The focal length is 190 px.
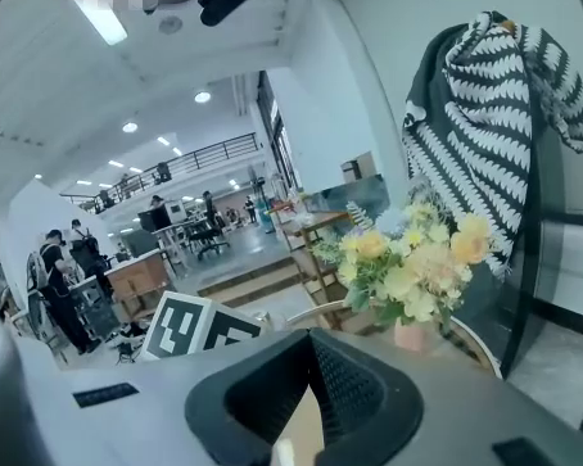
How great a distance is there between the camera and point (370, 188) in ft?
4.380

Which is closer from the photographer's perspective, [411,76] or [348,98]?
[411,76]

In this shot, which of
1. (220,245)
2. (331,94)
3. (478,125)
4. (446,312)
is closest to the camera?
(446,312)

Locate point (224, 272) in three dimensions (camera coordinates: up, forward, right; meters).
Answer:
(-0.474, 2.276, -0.812)

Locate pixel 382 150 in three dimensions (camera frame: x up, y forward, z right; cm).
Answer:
(62.6, 131.6, 67.3)

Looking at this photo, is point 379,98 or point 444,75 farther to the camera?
point 379,98

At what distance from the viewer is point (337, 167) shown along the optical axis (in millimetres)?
2024

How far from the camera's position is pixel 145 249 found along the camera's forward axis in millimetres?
2262

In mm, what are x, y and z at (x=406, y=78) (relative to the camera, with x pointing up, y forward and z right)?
(1082, 1011, 773)

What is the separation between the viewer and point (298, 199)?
4.194 ft

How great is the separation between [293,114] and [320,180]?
113.3cm

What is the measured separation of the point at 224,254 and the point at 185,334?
3142 mm

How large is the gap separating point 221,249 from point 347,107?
3.045 m

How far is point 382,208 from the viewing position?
4.496 feet

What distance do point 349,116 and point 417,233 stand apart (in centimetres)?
163.5

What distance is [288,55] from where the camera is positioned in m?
2.079

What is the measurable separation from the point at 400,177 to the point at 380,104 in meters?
0.604

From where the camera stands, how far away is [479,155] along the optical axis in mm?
310

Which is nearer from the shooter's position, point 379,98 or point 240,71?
point 379,98

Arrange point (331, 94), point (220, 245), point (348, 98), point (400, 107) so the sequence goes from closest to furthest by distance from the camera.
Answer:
point (400, 107)
point (348, 98)
point (331, 94)
point (220, 245)

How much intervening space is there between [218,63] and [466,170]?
2.832m

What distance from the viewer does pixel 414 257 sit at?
0.214 m

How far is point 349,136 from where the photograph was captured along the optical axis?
159.9cm
